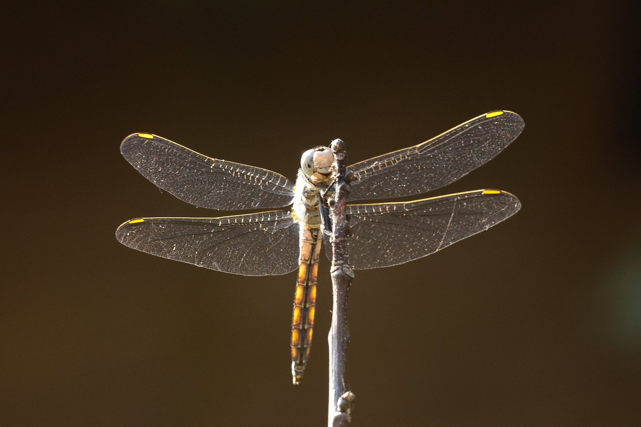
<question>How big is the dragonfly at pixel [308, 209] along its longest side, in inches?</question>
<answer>2.6 inches</answer>
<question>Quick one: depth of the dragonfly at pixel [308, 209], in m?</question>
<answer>0.141 meters</answer>
